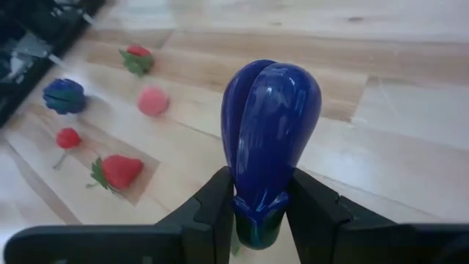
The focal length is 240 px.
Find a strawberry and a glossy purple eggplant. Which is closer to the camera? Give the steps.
Strawberry: pixel (116, 171), depth ~ 21.9 cm
Glossy purple eggplant: pixel (277, 96), depth ~ 8.1 cm
Compare the depths: 8.1 < 21.9
Closer: glossy purple eggplant
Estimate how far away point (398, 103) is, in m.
0.16
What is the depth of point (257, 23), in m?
0.27
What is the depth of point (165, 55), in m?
0.32
